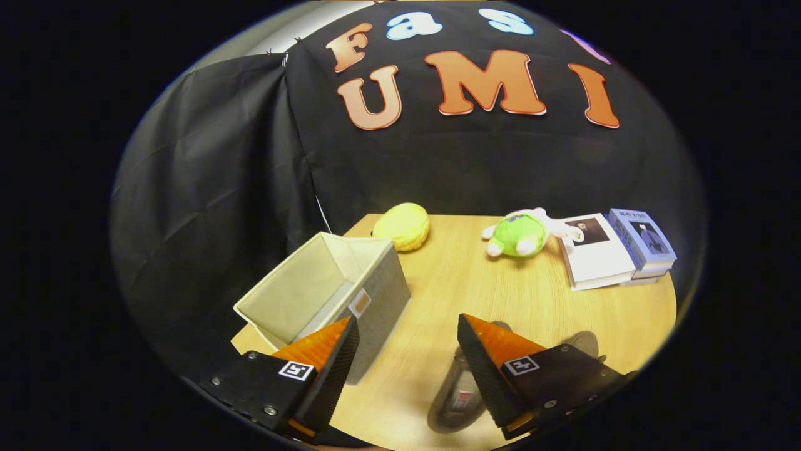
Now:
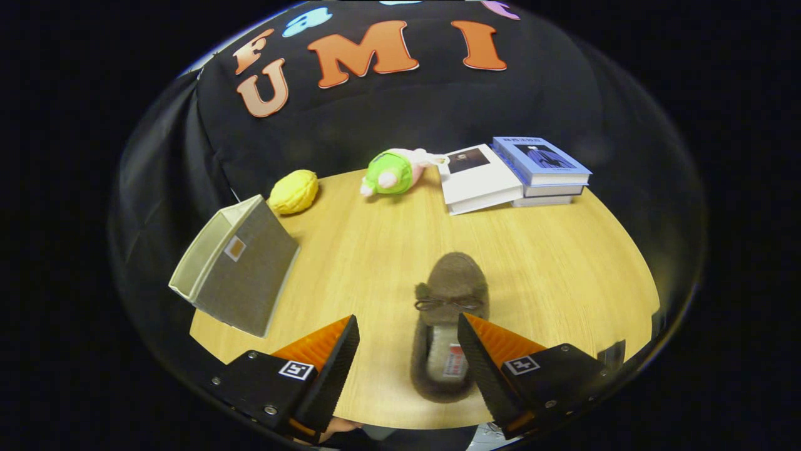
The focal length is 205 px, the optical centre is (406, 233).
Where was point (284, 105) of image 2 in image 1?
[394, 122]
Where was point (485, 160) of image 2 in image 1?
[605, 236]
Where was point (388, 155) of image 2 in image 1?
[526, 217]
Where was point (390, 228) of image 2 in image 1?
[517, 295]
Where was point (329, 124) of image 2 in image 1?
[445, 157]
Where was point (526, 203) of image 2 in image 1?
[628, 284]
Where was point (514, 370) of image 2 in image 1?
on the gripper
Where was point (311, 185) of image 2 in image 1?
[426, 226]
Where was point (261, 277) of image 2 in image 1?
[371, 333]
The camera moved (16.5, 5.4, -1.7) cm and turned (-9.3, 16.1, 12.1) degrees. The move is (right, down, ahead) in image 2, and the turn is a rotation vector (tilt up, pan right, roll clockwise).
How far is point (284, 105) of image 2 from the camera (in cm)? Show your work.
In image 1: (394, 122)
Lens distortion: too large to triangulate
Estimated depth ~ 54.1 cm
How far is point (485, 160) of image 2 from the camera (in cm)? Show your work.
In image 1: (605, 236)
Lens distortion: too large to triangulate
Estimated depth ~ 45.3 cm
